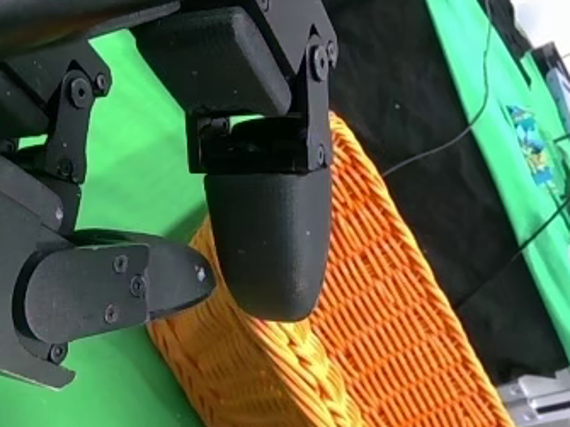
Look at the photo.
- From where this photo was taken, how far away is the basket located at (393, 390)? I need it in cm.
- approx. 46.3 cm
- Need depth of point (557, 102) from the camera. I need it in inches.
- approx. 59.3 in
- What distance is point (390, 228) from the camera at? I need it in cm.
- approx. 44.3 cm
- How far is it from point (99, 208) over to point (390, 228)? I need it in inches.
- approx. 7.8 in
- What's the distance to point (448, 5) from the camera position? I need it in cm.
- approx. 87.5 cm
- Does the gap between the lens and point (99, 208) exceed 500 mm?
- no
